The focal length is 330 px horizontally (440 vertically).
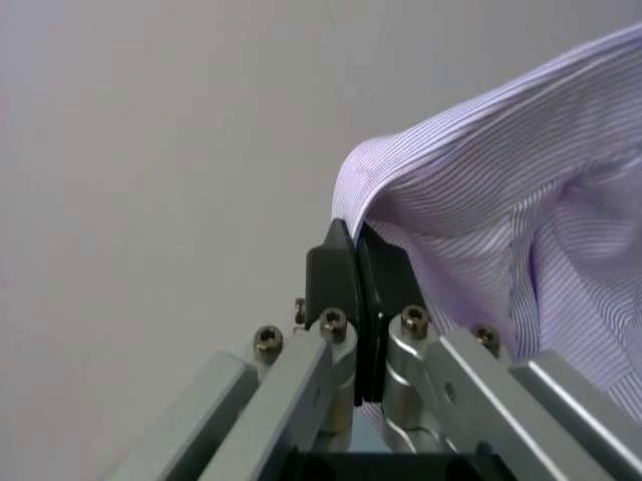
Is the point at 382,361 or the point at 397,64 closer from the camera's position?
the point at 382,361

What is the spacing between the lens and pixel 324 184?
0.62 metres

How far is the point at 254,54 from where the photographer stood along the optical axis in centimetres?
57.8

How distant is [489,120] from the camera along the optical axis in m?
0.12

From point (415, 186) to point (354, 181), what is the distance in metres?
0.02

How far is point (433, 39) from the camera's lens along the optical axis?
2.001ft

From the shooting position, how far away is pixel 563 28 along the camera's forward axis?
24.76 inches

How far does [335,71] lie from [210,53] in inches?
8.83

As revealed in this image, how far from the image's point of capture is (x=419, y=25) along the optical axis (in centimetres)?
60.0

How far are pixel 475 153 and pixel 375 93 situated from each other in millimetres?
541

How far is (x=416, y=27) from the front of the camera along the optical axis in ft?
1.97

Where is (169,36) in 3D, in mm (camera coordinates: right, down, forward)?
(-256, -266, 552)

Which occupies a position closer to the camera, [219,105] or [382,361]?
[382,361]

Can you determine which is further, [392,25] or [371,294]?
[392,25]

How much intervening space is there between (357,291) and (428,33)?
620 mm

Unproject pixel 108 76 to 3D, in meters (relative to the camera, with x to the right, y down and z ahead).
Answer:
(-0.350, -0.210, 0.538)

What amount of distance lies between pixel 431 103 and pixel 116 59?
0.57m

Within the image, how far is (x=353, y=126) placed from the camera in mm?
638

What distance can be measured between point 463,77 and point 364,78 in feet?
0.66

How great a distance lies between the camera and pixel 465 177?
0.13 meters

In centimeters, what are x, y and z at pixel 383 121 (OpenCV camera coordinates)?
(12.8, -18.1, 64.3)
